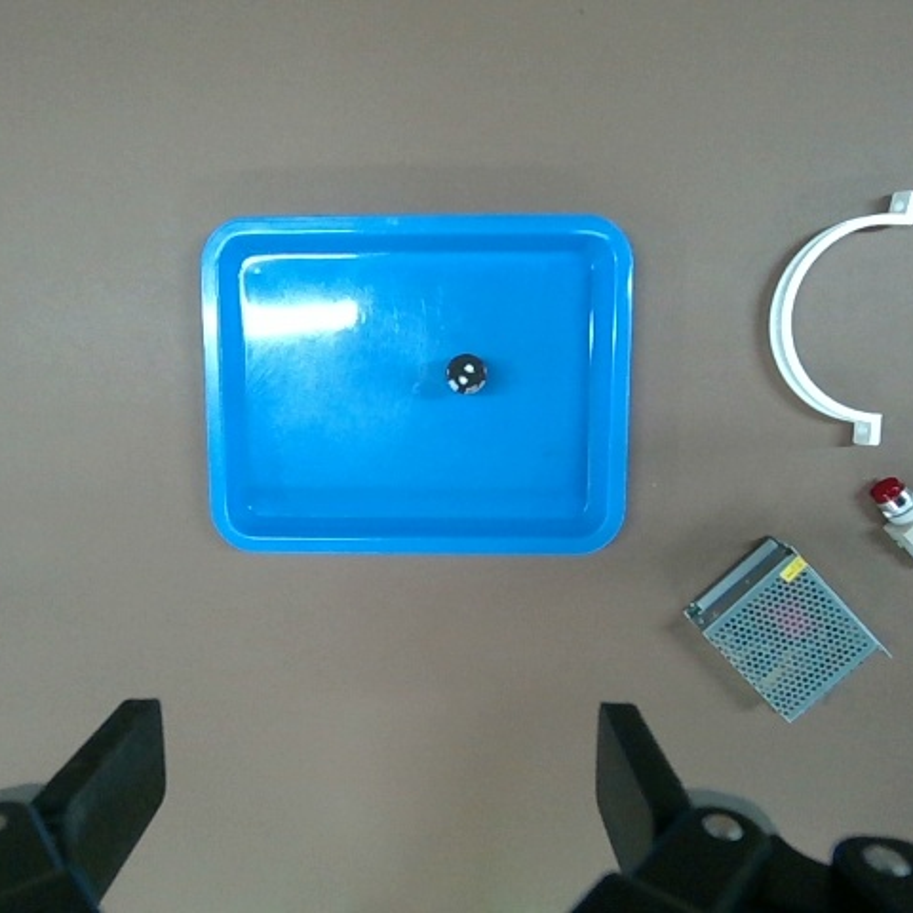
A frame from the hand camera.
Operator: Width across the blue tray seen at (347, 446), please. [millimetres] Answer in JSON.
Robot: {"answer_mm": 335}
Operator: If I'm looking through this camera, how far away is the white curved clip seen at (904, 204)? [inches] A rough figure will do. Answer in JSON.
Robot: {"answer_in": 23}
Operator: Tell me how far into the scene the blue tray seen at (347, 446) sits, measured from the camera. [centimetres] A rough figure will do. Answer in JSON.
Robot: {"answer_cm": 62}
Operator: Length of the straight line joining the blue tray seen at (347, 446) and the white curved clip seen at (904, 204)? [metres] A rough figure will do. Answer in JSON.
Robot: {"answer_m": 0.48}
